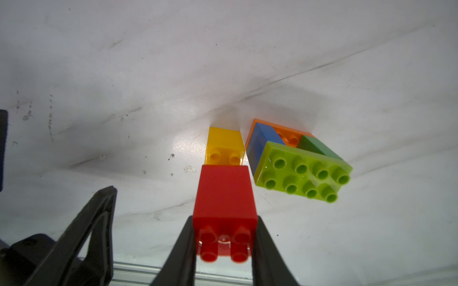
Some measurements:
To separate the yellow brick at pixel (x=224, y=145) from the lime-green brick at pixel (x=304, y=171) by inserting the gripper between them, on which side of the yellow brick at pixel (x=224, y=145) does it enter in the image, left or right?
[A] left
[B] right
B
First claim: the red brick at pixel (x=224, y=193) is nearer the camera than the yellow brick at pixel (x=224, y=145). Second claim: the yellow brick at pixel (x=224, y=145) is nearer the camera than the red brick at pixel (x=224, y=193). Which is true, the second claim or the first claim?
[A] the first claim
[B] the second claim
A
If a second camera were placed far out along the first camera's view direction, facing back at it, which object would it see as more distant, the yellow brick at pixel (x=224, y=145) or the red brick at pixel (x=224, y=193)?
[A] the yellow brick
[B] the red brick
B
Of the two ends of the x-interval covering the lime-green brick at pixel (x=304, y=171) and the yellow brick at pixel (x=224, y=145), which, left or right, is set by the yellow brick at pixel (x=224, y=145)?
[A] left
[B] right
A
